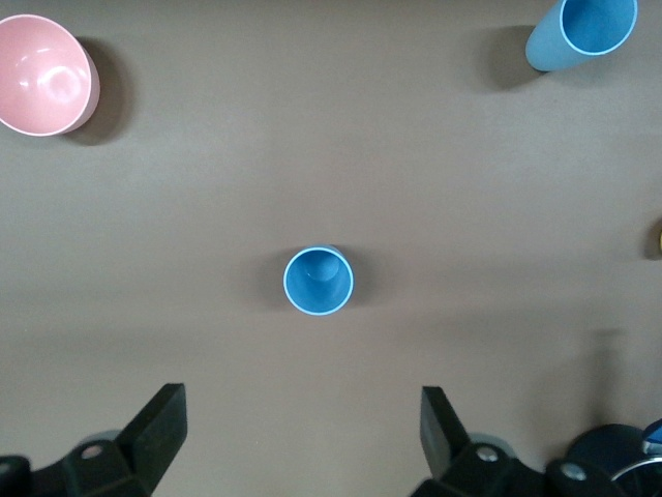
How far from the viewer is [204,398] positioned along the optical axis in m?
0.59

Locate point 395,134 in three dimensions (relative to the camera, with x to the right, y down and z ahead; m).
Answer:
(0.081, -0.152, 0.525)

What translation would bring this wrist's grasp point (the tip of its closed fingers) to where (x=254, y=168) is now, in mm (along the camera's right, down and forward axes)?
(-94, -169, 370)

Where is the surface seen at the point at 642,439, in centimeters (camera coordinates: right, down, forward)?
(41.0, 25.1, 52.7)

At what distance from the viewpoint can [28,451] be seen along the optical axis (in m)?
0.61

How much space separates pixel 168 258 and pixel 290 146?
22.9 centimetres

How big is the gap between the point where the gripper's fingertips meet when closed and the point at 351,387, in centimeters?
44.5

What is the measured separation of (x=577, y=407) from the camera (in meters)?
0.59

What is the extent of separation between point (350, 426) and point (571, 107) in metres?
0.54

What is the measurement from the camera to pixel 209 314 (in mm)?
567

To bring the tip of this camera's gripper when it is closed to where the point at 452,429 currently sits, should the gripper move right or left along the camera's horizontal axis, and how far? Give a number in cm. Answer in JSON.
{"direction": "right", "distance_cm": 4.6}

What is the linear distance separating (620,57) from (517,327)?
0.38 meters

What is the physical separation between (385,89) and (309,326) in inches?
13.23

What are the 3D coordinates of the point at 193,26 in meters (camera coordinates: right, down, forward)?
(-0.178, -0.285, 0.506)

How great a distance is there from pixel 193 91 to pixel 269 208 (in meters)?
0.18

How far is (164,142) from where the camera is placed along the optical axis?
1.737 ft

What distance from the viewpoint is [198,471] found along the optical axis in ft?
2.00

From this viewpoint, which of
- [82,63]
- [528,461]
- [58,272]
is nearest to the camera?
[82,63]

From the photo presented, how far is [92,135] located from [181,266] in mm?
209

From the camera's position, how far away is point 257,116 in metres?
0.52

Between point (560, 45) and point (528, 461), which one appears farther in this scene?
point (528, 461)

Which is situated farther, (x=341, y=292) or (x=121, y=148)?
(x=121, y=148)

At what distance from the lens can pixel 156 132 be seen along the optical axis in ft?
1.73

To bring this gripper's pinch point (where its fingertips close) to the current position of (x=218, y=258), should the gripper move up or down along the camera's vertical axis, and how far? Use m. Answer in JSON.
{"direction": "up", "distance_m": 0.048}

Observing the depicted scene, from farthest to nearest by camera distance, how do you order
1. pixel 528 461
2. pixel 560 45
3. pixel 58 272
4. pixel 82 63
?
pixel 528 461
pixel 58 272
pixel 82 63
pixel 560 45

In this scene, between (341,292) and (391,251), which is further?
(391,251)

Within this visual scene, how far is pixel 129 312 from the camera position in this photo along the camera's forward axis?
22.36 inches
